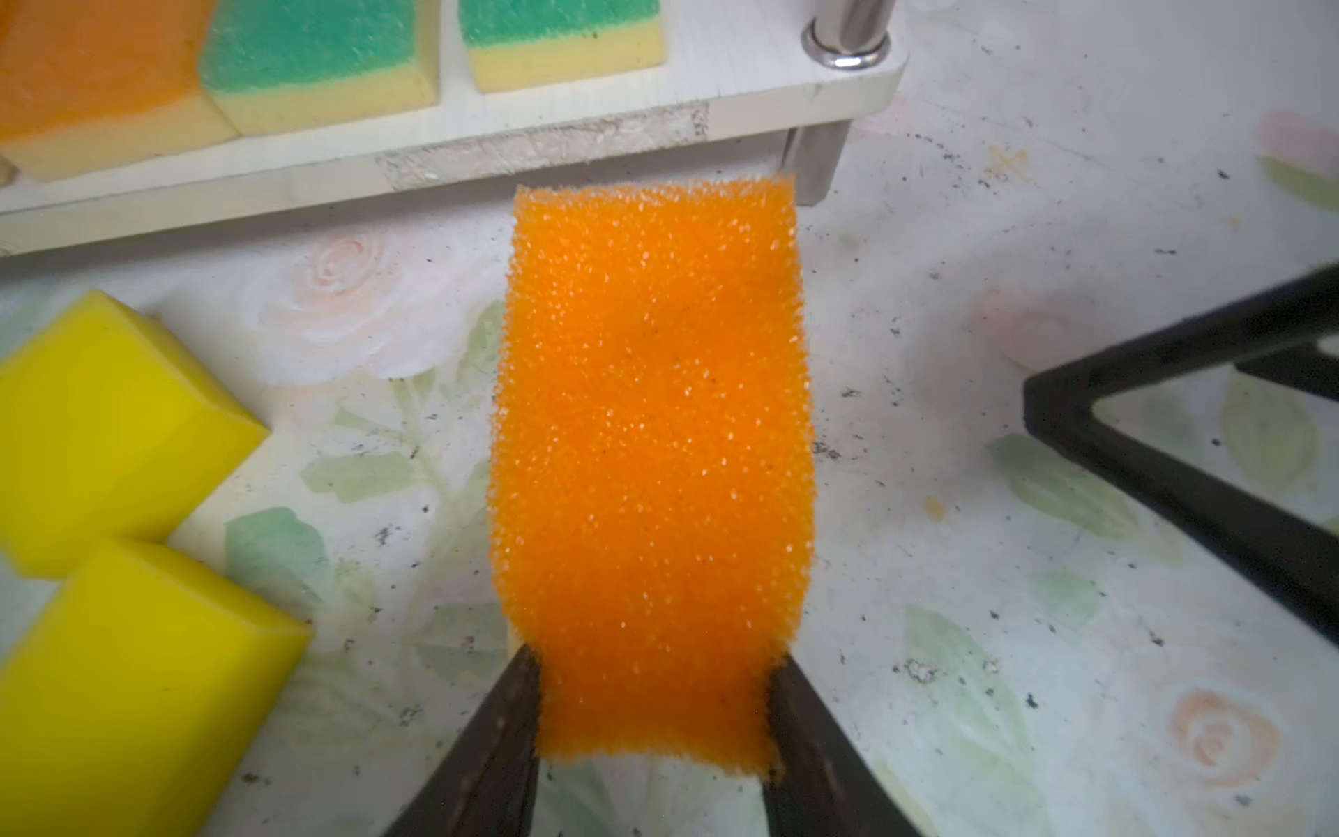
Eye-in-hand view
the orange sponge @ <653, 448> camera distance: 9.9 centimeters
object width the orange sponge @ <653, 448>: 6.8 centimeters
